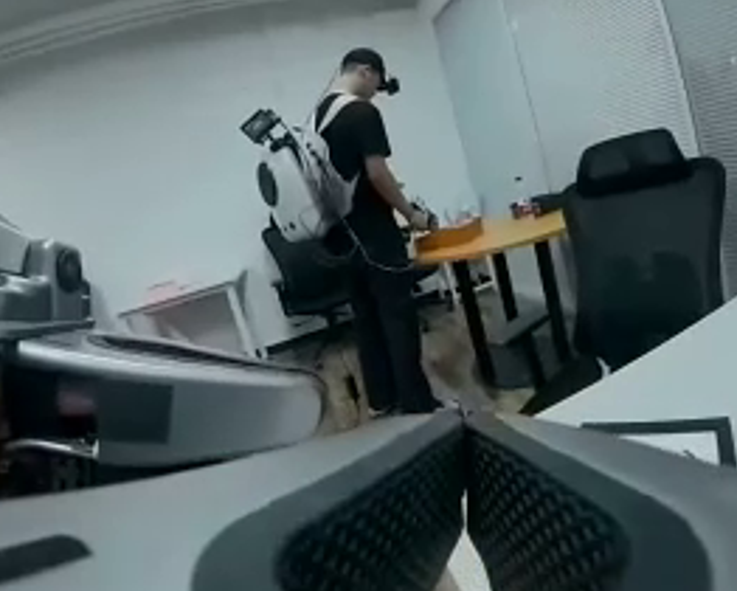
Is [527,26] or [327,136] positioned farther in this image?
[527,26]

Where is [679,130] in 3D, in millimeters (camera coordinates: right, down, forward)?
(1273, -652, 1362)

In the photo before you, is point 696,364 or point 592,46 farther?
point 592,46

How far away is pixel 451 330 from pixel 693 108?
87.72 inches

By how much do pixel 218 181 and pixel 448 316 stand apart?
2.214 m

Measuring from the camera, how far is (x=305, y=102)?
135.66 inches

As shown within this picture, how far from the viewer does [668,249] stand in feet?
3.378

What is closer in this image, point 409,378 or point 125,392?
point 125,392

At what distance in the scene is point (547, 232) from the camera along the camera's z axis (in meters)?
1.651

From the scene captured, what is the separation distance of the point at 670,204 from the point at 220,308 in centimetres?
330.9

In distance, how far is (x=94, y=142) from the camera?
10.792 ft

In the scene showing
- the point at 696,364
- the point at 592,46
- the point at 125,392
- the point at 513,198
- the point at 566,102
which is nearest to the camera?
the point at 125,392

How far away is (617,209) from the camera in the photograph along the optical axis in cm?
114.6

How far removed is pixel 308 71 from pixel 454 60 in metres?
1.279

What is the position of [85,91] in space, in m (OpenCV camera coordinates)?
(-2.510, -1.609, 3.198)

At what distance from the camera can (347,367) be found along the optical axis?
117.69 inches

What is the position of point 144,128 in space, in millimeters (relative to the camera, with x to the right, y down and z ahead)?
(-1929, -1317, 3321)

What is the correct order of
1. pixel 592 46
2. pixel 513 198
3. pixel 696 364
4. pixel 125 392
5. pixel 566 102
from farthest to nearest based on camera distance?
pixel 513 198
pixel 566 102
pixel 592 46
pixel 696 364
pixel 125 392

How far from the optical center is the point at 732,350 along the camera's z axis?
0.431 m

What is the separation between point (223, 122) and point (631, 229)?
10.831ft

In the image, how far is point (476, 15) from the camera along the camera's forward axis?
2586mm

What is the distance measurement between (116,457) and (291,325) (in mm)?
3662

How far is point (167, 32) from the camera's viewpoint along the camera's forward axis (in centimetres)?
318.7
